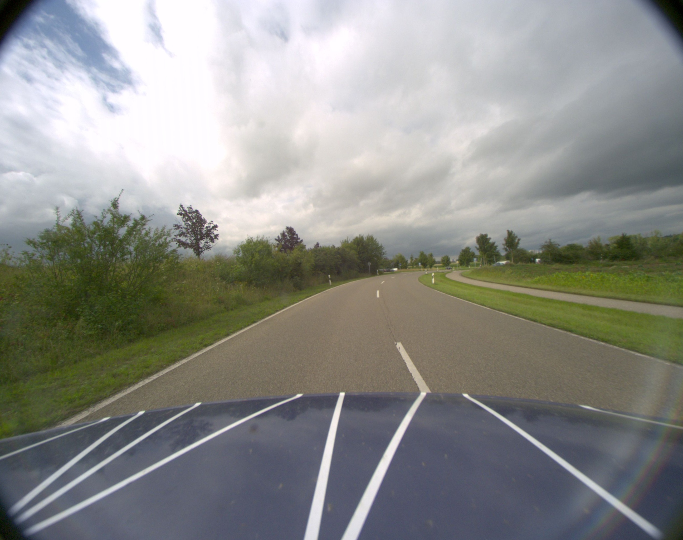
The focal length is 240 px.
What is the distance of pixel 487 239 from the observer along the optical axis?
46512mm

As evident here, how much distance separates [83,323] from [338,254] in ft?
105

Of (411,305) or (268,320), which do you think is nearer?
(268,320)

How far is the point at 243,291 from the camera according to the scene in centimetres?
1276

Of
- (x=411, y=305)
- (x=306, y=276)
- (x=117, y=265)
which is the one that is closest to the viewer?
(x=117, y=265)

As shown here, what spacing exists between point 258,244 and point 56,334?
36.0ft

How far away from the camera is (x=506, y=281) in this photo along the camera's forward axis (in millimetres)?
22135

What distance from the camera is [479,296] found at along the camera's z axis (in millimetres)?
13718

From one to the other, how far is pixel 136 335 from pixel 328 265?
24881mm

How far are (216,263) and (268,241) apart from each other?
361 centimetres

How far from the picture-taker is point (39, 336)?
503 centimetres

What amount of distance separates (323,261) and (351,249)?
17299mm

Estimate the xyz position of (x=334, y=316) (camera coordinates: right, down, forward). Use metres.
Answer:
(-0.29, 1.57, 8.57)

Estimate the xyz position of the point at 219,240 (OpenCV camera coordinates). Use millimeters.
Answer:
(-10507, -2723, 20389)

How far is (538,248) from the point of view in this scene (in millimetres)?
51333

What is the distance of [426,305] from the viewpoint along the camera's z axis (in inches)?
425

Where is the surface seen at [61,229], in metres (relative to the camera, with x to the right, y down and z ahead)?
(-7.24, -1.11, 6.17)

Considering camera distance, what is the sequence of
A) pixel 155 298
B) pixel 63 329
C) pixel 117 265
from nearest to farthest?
pixel 63 329 → pixel 117 265 → pixel 155 298

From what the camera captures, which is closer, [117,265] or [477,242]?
[117,265]

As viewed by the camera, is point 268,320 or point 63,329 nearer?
point 63,329

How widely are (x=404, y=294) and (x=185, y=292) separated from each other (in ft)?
38.3

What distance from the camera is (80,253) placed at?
5710 millimetres

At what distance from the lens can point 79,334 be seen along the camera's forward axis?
531 centimetres
